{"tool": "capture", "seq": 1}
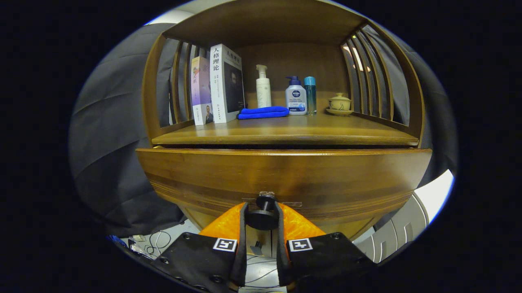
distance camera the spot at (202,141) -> approx. 189 mm
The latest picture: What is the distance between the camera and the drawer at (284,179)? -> approx. 141 mm
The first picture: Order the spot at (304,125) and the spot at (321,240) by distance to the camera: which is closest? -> the spot at (321,240)
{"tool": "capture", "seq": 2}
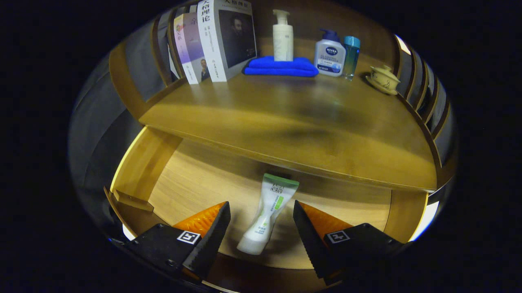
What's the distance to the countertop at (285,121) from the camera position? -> approx. 124 mm
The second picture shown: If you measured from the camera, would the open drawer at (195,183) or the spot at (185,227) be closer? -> the spot at (185,227)
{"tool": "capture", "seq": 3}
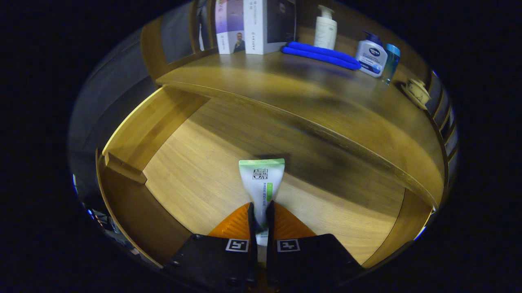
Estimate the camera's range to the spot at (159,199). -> approx. 142 mm
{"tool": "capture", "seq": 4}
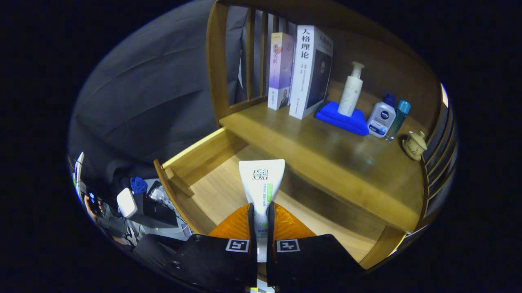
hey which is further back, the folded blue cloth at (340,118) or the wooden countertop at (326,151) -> the folded blue cloth
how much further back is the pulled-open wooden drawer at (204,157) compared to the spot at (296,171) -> approx. 77 mm
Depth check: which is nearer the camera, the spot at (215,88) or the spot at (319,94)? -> the spot at (215,88)
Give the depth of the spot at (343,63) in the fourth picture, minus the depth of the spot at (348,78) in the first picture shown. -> -88 mm
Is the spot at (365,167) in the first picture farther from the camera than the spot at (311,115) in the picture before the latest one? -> yes
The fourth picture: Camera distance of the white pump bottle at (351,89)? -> approx. 242 mm
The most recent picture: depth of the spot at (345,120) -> approx. 257 mm
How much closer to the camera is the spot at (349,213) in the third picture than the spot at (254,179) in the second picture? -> 70 mm
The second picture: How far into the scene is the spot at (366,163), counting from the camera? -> approx. 89 mm
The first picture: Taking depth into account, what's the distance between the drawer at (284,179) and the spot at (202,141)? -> approx. 137 mm
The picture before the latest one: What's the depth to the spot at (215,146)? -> approx. 193 mm
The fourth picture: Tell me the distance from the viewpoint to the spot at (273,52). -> approx. 206 mm
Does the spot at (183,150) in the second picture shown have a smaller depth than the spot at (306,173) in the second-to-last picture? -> no
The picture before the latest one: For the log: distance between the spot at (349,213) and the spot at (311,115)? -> approx. 155 mm
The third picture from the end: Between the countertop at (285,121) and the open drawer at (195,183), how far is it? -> approx. 185 mm
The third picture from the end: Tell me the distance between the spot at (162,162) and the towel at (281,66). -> approx. 313 mm
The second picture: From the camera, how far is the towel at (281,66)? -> approx. 190 mm
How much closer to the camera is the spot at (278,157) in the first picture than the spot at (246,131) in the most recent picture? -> 113 mm
